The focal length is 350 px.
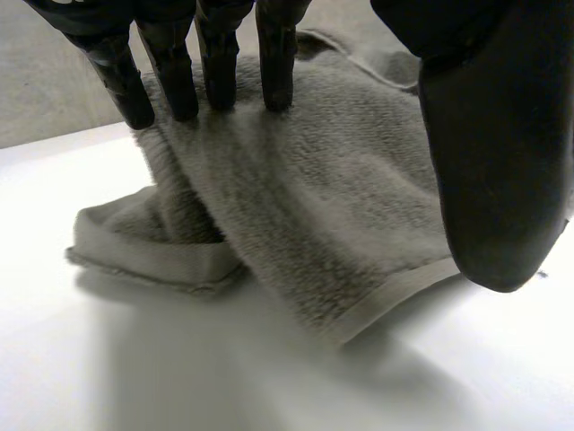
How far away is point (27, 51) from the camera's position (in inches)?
21.39

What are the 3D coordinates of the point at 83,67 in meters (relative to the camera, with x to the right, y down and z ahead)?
(-0.346, -0.256, 0.592)

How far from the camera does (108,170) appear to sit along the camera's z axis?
1.509ft

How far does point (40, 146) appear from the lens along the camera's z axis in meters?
0.552

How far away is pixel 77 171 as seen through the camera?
18.23 inches

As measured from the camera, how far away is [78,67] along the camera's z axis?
0.587 meters

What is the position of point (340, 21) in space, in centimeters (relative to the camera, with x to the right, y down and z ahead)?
(12.9, -48.4, 86.1)

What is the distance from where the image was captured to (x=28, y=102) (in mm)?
565

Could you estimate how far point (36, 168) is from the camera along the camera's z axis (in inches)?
18.54

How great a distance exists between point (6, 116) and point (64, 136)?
80 millimetres

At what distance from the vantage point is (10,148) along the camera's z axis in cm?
55.7

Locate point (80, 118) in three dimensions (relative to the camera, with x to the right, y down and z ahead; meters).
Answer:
(-0.364, -0.176, 0.612)

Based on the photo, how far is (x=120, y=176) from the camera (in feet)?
1.454
